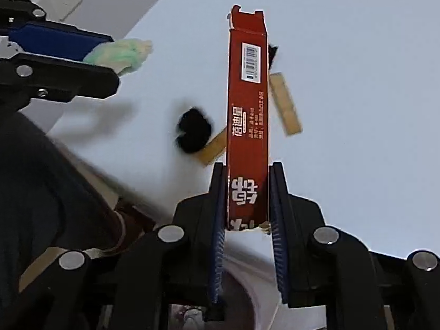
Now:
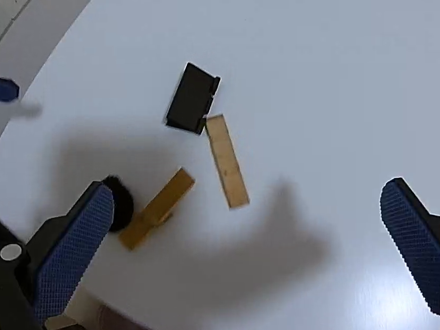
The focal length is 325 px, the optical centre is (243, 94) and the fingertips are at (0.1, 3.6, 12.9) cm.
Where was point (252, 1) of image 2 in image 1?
[297, 1]
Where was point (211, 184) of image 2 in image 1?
[272, 116]
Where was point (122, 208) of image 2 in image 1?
[200, 135]
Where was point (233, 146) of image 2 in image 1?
[288, 93]
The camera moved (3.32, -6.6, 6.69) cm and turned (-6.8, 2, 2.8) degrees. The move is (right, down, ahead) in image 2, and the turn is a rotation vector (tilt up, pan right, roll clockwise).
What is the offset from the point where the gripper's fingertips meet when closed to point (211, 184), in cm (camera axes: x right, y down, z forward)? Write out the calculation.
Same point in image 1: (272, 116)
Lens distortion: small
Corrected for the turn = (272, 116) rotated by (6.8, -2, -2.8) degrees = (261, 76)
Parallax in y = 76 - 184 = -108 px
Pixels from centre = 76 - 94 = -18 px
Depth = (focal length * move down - pixels from centre * move ahead) / parallax = (325 * (-6.6) - (-18) * 6.69) / (-108) = (-2145 - (-120.42)) / (-108) = -2024.58 / (-108) = 18.7 cm
Right of the camera = (x - centre x) * depth / focal length = (211 - 243) * 18.7 / 325 = -1.8 cm
Down from the camera = (y - centre y) * depth / focal length = (184 - 94) * 18.7 / 325 = 5.2 cm
From the fingertips = (right, down, depth) - fingertips = (-1.8, 5.2, 18.7) - (0.1, 3.6, 12.9) = (-1.9, 1.6, 5.8) cm
Between the fingers? no
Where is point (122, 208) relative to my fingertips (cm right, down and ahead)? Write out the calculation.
Same point in image 1: (200, 135)
Lens distortion: too large to triangulate
Depth by eye ≈ 17.1 cm
Right of the camera ≈ -7.0 cm
Down from the camera ≈ 6.6 cm
From the fingertips = (right, down, depth) - fingertips = (-7.0, 6.6, 17.1) - (0.1, 3.6, 12.9) = (-7.1, 3.0, 4.2) cm
Between the fingers? no
